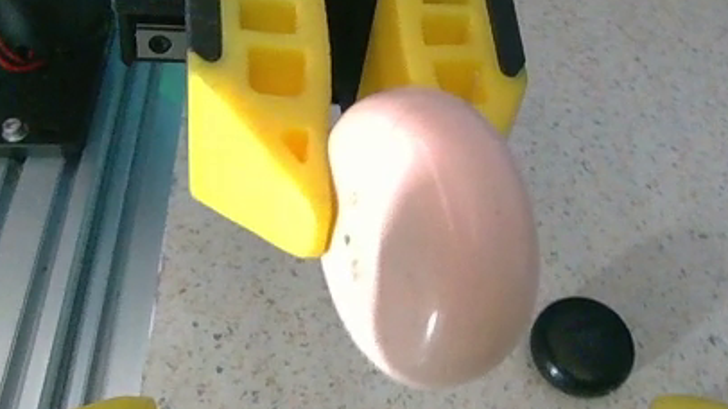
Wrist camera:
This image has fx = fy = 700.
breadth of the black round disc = 48 mm
